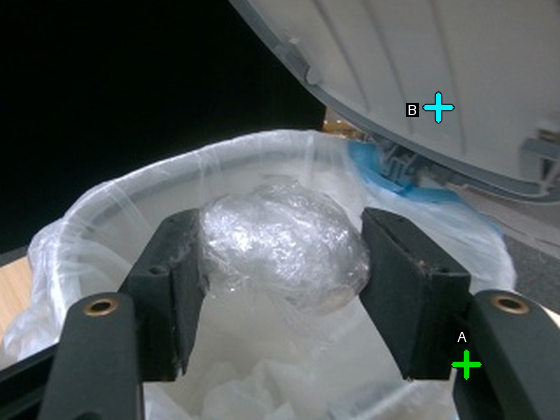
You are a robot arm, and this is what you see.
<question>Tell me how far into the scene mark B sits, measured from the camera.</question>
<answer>18.5 cm.</answer>
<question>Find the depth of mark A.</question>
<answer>7.3 cm.</answer>
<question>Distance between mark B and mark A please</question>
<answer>14.1 cm.</answer>
